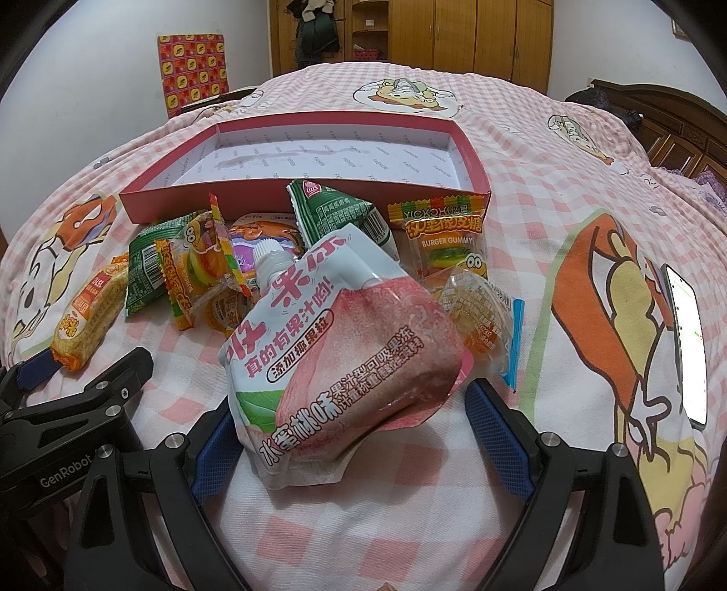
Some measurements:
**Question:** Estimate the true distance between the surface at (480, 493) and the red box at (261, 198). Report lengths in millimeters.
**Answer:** Approx. 180mm

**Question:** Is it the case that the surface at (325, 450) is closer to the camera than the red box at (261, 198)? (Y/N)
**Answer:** Y

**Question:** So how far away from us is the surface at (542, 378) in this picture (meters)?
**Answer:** Approx. 0.100m

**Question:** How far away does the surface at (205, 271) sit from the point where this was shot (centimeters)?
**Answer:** Approx. 10.8cm

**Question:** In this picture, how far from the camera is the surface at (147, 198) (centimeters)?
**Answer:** Approx. 14.8cm

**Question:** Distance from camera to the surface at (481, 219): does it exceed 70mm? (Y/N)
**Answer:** Y

